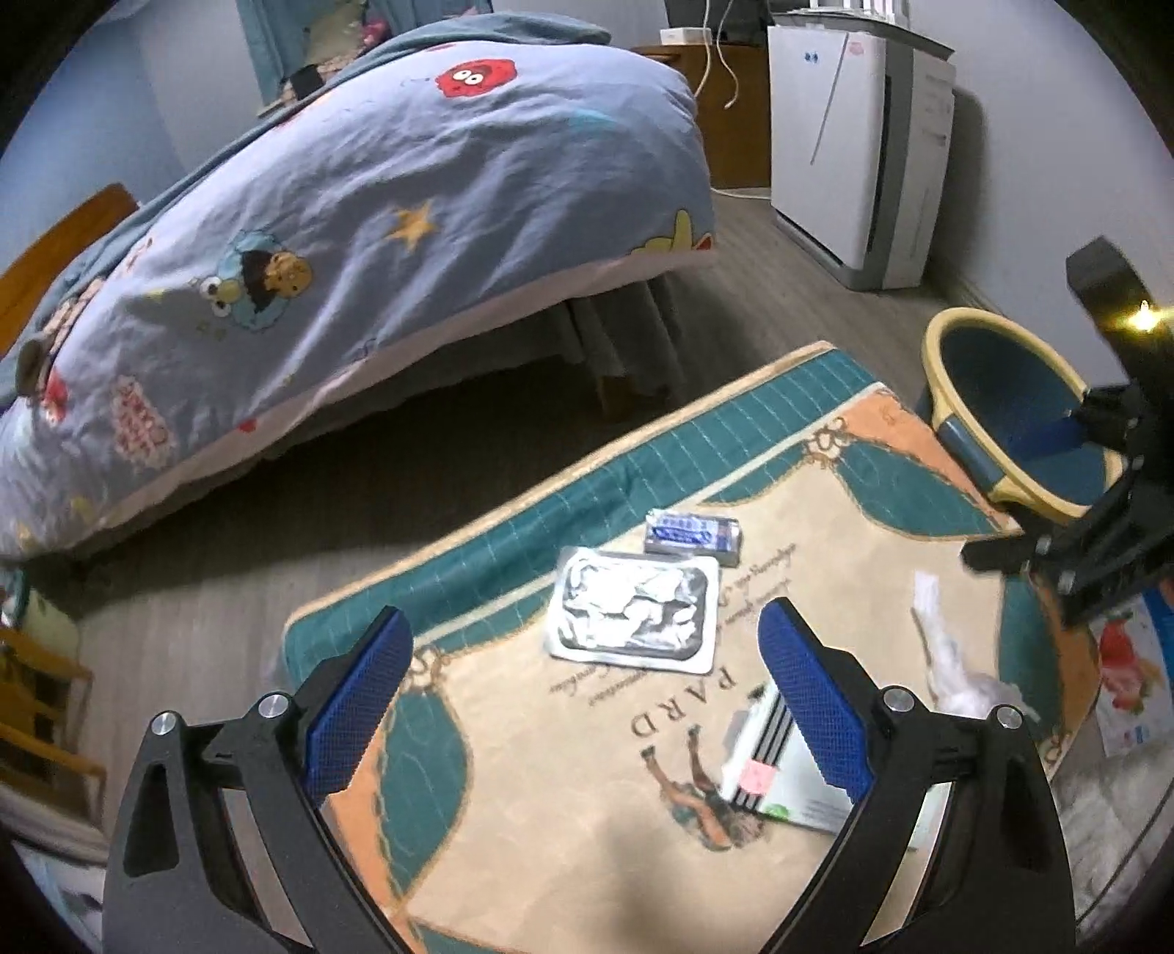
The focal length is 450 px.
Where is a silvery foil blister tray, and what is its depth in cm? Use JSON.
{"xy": [635, 621], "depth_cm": 24.6}
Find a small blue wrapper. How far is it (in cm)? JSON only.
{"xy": [692, 534], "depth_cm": 26.8}
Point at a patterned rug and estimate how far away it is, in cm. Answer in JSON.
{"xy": [514, 771], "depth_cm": 21.3}
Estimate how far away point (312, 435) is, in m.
0.543
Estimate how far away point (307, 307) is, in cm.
37.9
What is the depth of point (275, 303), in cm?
37.0
